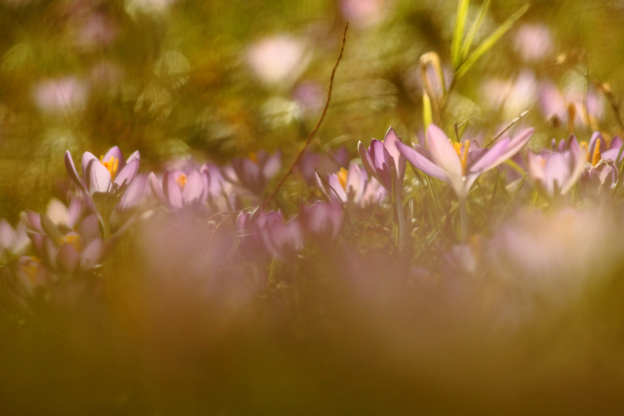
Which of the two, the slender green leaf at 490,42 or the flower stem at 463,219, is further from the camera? the slender green leaf
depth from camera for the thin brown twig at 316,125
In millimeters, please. ~341 millimeters
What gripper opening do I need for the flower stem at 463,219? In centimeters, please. ~0.3 centimeters
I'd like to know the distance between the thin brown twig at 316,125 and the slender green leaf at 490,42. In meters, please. ~0.122 meters
